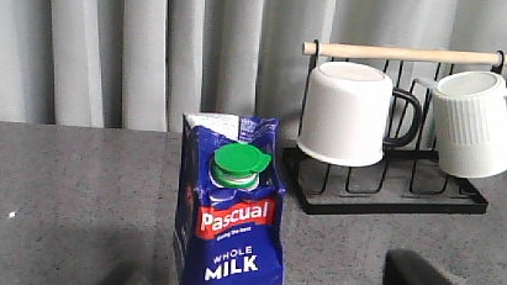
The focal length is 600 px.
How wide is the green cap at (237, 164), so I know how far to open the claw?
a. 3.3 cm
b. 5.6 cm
a

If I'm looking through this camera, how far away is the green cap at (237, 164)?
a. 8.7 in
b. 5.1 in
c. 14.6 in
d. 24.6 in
c

